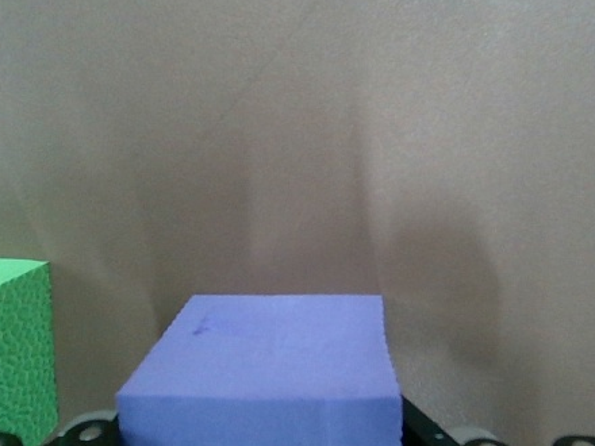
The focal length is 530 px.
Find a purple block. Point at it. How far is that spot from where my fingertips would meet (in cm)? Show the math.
Where the fingertips would meet: pixel (274, 403), depth ≈ 16.4 cm
Purple block: pixel (263, 408), depth ≈ 10.7 cm
Ahead = object depth - fingertip depth = 10.7 - 16.4 = -5.7 cm
Right of the fingertips ≈ 0.1 cm
Down from the fingertips ≈ -2.1 cm
Straight-line distance = sqrt(ahead^2 + right^2 + down^2) = sqrt((-5.7)^2 + 0.1^2 + (-2.1)^2) = 6.1 cm
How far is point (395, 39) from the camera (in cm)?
14.7
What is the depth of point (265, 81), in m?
0.153
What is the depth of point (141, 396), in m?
0.107
